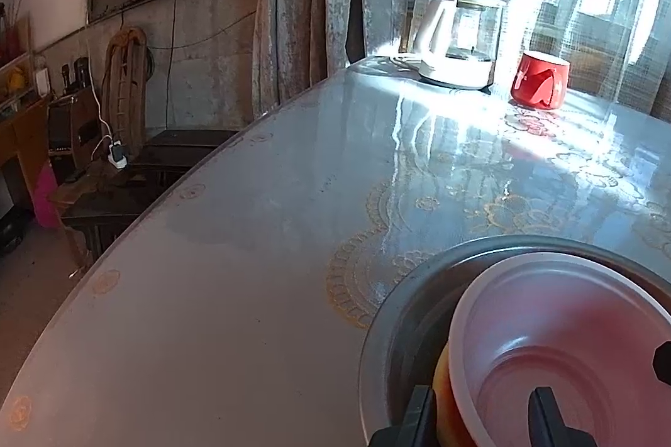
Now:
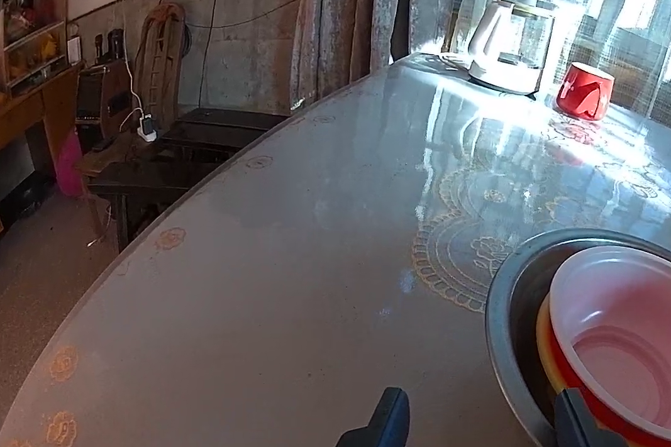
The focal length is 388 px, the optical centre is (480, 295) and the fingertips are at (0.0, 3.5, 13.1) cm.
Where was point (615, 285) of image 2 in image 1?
[536, 299]
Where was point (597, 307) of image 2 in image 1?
[515, 326]
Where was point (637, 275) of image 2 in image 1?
[558, 288]
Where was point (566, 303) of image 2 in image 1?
[476, 327]
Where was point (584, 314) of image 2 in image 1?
[500, 337]
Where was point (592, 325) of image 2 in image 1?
[511, 347]
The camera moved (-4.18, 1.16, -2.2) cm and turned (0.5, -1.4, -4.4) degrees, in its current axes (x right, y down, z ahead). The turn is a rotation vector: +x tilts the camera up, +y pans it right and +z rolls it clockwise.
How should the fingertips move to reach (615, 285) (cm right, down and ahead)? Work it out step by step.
In image 1: (536, 299)
Lens distortion: too large to triangulate
Depth by eye ≈ 19.5 cm
Right of the camera ≈ 7.1 cm
Down from the camera ≈ -0.5 cm
From the fingertips = (right, down, depth) − fingertips = (7.1, -0.5, 19.5) − (0.0, 3.5, 13.1) = (7.1, -4.0, 6.4) cm
Would the fingertips close on that exact spot? no
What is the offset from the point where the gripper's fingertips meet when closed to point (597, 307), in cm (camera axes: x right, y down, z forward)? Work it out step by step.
In image 1: (515, 326)
Lens distortion: small
With the camera's turn undone = (515, 326) rotated by (-0.5, 1.4, 4.4) degrees = (522, 332)
Disparity in x = 522 − 597 = -75 px
Pixels from centre = 522 − 480 = 42 px
Depth = (focal length × move right − pixels from centre × move ahead) / disparity = (388 × (-4.18) − 42 × (-2.2)) / (-75) = (-1621.84 − (-92.4)) / (-75) = -1529.44 / (-75) = 20.4 cm
Right of the camera ≈ 6.4 cm
Down from the camera ≈ 0.6 cm
From the fingertips = (right, down, depth) − fingertips = (6.4, 0.6, 20.4) − (0.0, 3.5, 13.1) = (6.4, -2.9, 7.3) cm
Would the fingertips close on that exact spot? no
